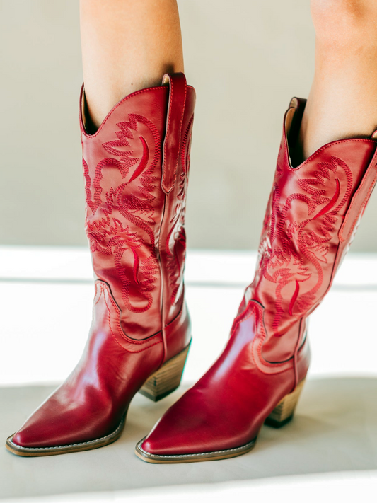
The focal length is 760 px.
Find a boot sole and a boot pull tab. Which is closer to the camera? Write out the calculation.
Boot sole: pixel (148, 389), depth ≈ 92.0 cm
Boot pull tab: pixel (172, 128), depth ≈ 78.3 cm
Depths: 78.3 < 92.0
Closer: boot pull tab
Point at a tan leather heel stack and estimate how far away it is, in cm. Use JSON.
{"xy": [165, 378], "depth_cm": 91.8}
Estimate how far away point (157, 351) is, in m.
0.873
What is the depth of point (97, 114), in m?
0.800
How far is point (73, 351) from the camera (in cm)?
106.2
